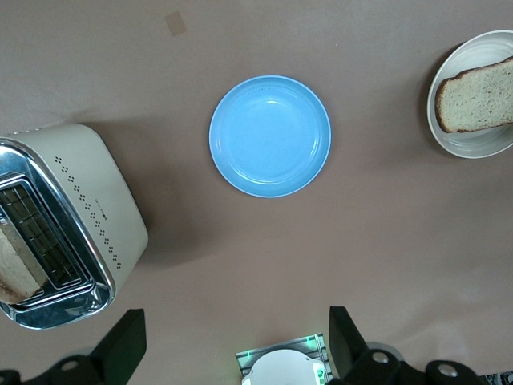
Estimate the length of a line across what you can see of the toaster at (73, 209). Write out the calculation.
Real span ≈ 28.1 cm
Opposite edges: (73, 124), (73, 322)
Span in pixels = 322 - 124 = 198 px
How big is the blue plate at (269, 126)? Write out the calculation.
Real span ≈ 19.8 cm
Opposite edges: (270, 75), (270, 196)
Span in pixels = 196 - 75 = 121 px
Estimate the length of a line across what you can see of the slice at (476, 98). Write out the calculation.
Real span ≈ 10.0 cm
Opposite edges: (471, 70), (483, 129)
Span in pixels = sqrt((483 - 471)^2 + (129 - 70)^2) = 60 px
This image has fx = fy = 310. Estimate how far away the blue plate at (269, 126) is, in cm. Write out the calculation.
Distance = focal length * real span / span in pixels = 310 * 19.8 / 121 = 50.7 cm
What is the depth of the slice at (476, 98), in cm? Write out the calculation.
Distance = focal length * real span / span in pixels = 310 * 10.0 / 60 = 51.7 cm
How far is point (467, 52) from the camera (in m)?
0.493
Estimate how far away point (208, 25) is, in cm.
46.6
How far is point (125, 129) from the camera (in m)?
0.509
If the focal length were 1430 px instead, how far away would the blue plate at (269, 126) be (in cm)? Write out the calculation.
Distance = focal length * real span / span in pixels = 1430 * 19.8 / 121 = 234.0 cm
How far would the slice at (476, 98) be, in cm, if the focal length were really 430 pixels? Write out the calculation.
Distance = focal length * real span / span in pixels = 430 * 10.0 / 60 = 71.7 cm
